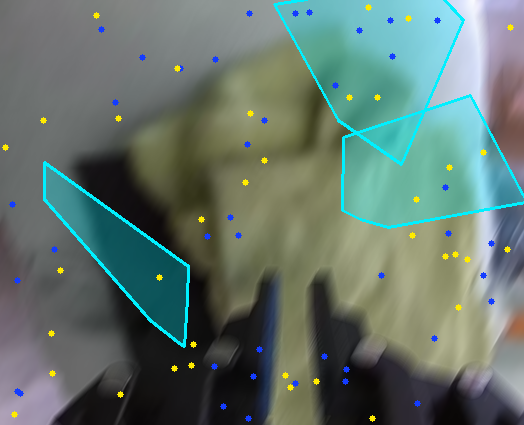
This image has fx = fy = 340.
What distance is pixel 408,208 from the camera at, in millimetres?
roughly 211 millimeters
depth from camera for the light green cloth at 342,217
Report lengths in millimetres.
roughly 172 millimeters
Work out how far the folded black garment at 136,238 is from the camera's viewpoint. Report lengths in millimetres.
roughly 164 millimeters
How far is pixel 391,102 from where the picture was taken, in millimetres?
roughly 185 millimeters
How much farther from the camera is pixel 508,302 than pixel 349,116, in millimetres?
roughly 297 millimeters
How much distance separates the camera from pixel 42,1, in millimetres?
roughly 131 millimeters
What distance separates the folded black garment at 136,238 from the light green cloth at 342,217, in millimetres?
roughly 104 millimeters
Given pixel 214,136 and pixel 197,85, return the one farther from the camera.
pixel 197,85
